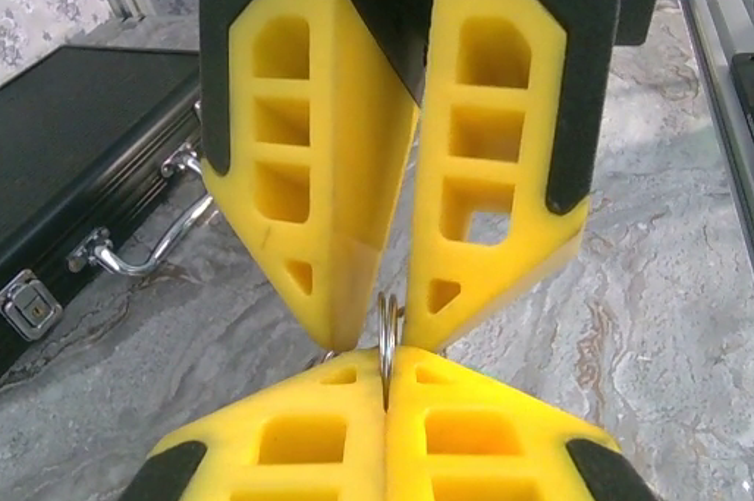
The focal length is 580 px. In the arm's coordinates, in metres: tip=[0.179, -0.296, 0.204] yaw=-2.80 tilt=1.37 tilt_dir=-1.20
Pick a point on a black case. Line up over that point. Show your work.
Black case: at (52, 158)
Where the gripper would land: below the image
Gap right in the image ≈ -0.251 m
Gap up in the image ≈ 0.269 m
Image right, in the arm's axes = (cos(yaw), sin(yaw)) = (cos(-2.80), sin(-2.80)) = (-0.942, -0.335)
Image up, in the arm's axes = (-sin(yaw), cos(yaw)) = (0.335, -0.942)
Move = gap right · image right + gap up · image up = -0.251 · (-0.942, -0.335) + 0.269 · (0.335, -0.942) = (0.327, -0.169) m
Goal = tip + move = (0.179, -0.296) + (0.327, -0.169) = (0.506, -0.465) m
Distance to move = √(0.327² + (-0.169)²) = 0.368 m
Lined up to begin with (within 0.02 m)? 0.368 ≥ 0.02, so no
